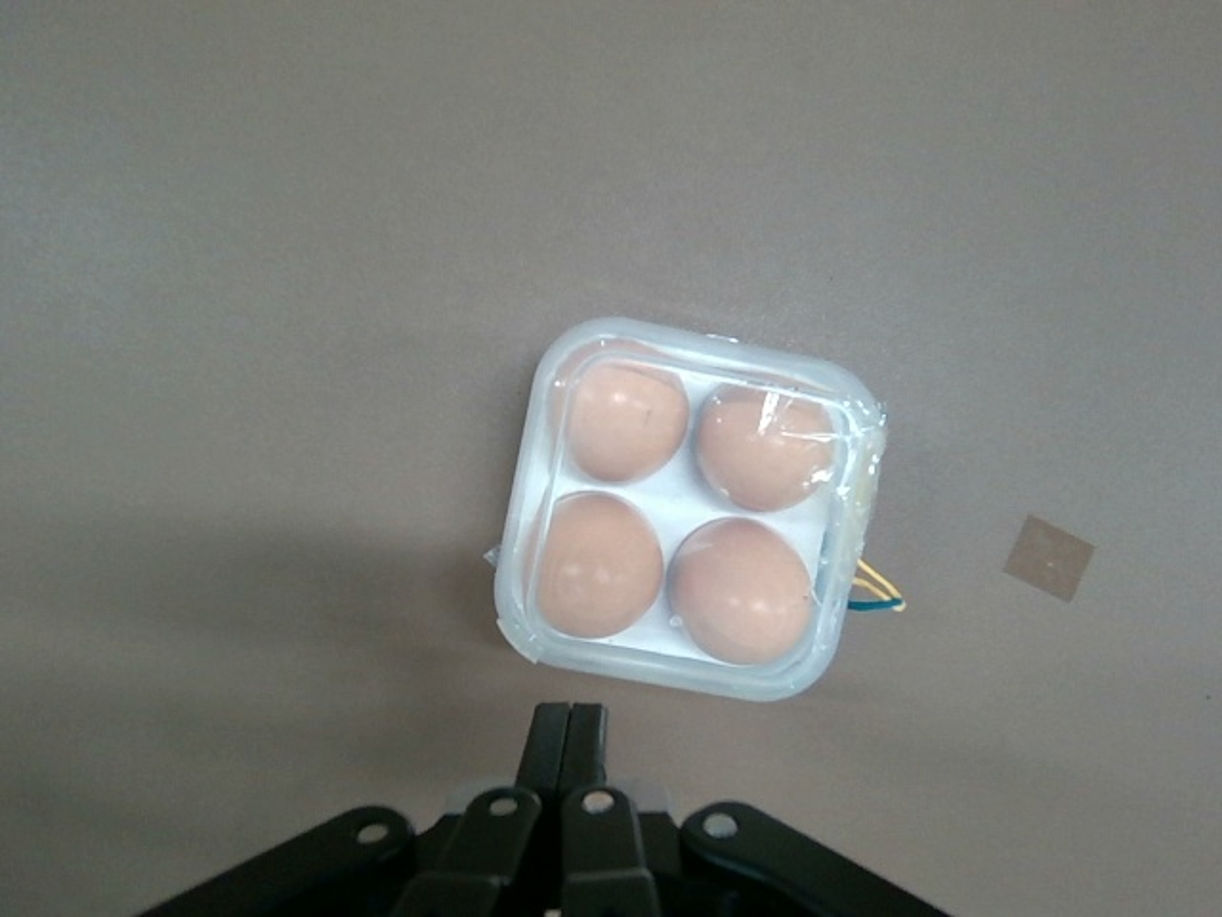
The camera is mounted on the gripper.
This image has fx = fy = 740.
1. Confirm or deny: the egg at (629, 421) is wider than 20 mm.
Yes.
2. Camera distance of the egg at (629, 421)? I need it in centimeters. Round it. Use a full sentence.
The estimated depth of the egg at (629, 421) from the camera is 21 cm.
